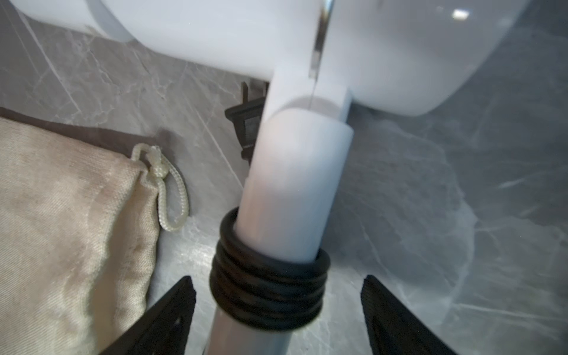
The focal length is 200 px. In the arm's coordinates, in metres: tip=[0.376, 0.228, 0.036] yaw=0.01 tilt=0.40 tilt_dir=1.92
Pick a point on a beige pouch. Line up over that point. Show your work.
Beige pouch: pixel (80, 227)
Spot straight below the gripper: (279, 286)
Error right in the image ≈ -0.108 m
Error up in the image ≈ 0.022 m
Image right, in the arm's axes = (cos(yaw), sin(yaw)) = (cos(0.01), sin(0.01)) = (1.000, 0.010)
Image up, in the arm's axes = (-sin(yaw), cos(yaw)) = (-0.010, 1.000)
Move = error right × image right + error up × image up = -0.108 × (1.000, 0.010) + 0.022 × (-0.010, 1.000) = (-0.108, 0.021) m
New position = tip + move = (0.376, 0.228) + (-0.108, 0.021) = (0.268, 0.249) m
Distance to move = √((-0.108)² + 0.021²) = 0.110 m
Lined up before the move (within 0.02 m)? 0.110 ≥ 0.02, so no
